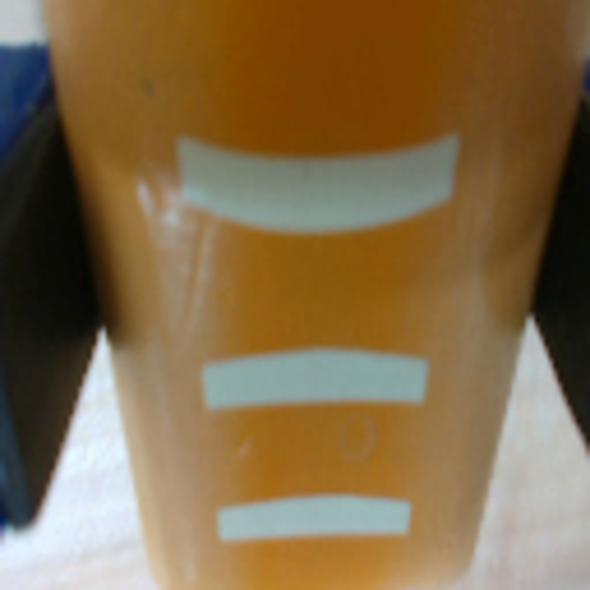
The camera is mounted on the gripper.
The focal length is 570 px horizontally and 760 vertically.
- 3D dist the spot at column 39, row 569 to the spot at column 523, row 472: 8.7 cm
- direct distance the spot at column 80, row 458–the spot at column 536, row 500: 7.8 cm
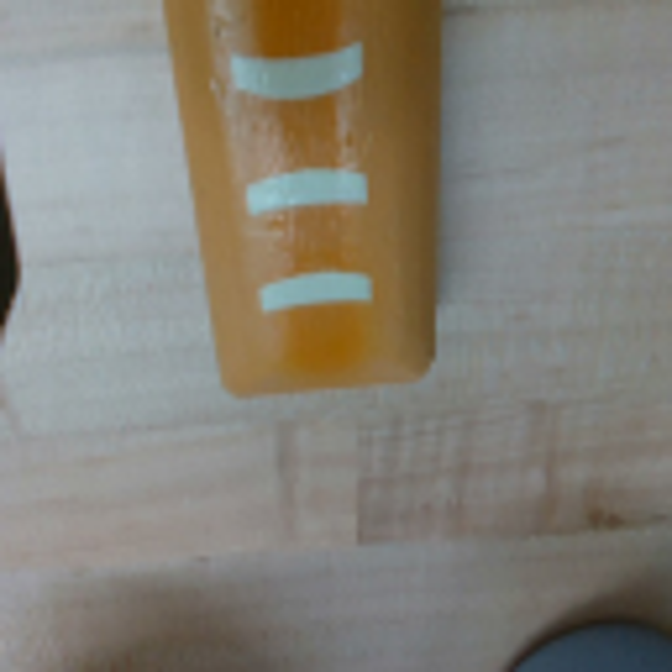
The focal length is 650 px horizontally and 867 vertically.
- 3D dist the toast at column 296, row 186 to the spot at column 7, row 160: 6.0 cm
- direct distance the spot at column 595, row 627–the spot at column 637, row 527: 2.9 cm
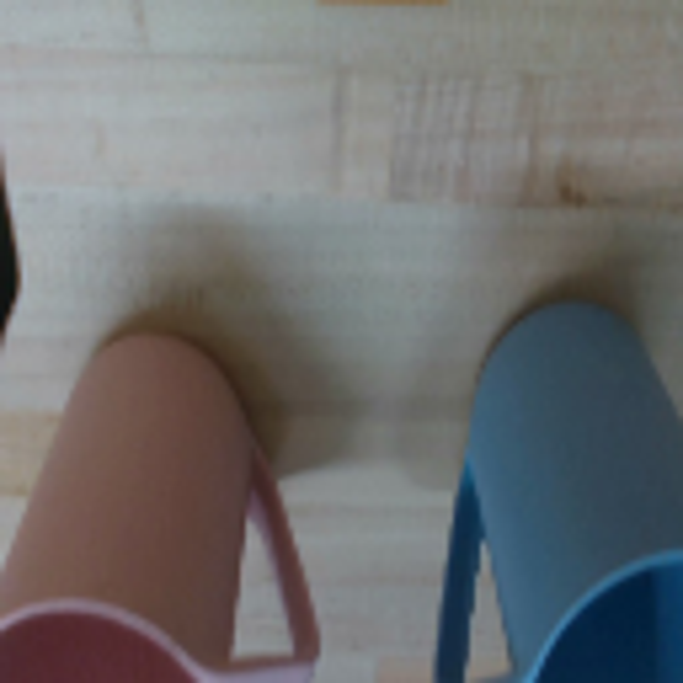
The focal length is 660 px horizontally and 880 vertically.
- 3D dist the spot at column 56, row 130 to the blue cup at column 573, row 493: 18.5 cm
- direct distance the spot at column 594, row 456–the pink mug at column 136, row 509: 13.4 cm
